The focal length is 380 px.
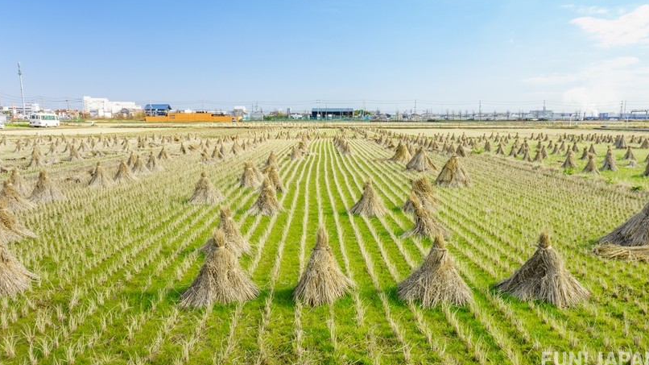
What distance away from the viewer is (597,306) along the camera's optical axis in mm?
5734

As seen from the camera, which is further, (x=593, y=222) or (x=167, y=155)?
(x=167, y=155)

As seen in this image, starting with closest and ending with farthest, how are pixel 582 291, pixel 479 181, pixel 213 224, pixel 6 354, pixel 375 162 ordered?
1. pixel 6 354
2. pixel 582 291
3. pixel 213 224
4. pixel 479 181
5. pixel 375 162

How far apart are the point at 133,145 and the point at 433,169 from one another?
27212 mm

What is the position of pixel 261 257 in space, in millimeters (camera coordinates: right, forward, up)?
(-1314, 7828, -1556)

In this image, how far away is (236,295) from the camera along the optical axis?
6003 mm

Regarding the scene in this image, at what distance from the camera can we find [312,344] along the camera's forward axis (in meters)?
4.91

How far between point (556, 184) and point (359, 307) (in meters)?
13.6

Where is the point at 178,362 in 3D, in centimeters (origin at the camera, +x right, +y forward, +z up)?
(-174, 448, -214)

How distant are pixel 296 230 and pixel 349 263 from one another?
2.54m

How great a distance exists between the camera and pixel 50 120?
208 feet

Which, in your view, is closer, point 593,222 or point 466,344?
point 466,344

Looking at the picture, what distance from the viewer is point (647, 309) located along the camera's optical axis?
18.5ft

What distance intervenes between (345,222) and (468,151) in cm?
2253

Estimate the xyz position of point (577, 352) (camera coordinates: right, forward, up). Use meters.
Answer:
(3.13, 4.66, -2.10)

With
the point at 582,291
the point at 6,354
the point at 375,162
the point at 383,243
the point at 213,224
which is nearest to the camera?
the point at 6,354

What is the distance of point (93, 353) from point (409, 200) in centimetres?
879

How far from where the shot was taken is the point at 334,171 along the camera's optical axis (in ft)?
65.2

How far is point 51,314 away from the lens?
560 cm

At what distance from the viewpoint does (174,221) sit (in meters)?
10.5

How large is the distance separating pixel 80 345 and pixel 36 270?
131 inches

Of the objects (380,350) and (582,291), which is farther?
(582,291)

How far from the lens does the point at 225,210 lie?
26.0 feet
